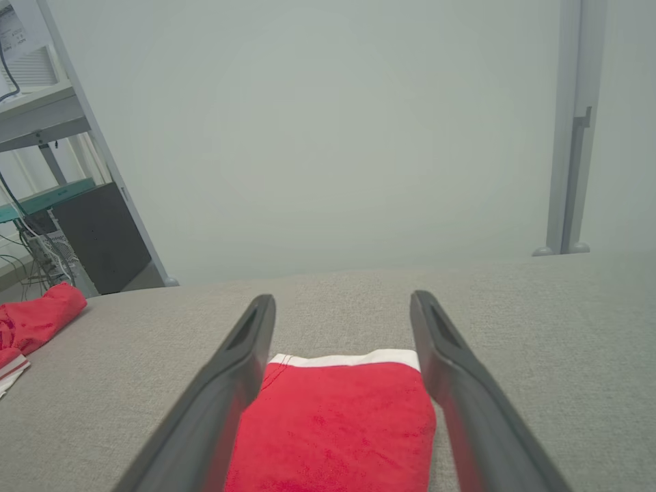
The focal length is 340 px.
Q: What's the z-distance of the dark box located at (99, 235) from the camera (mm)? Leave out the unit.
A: 1595
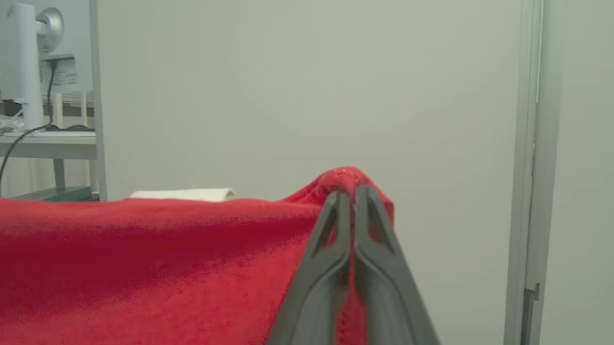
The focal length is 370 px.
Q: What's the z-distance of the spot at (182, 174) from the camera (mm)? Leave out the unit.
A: 916
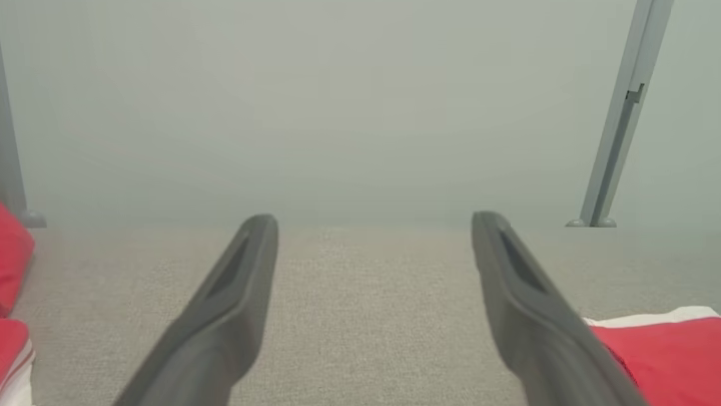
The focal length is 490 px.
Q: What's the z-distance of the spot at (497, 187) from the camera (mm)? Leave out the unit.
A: 871
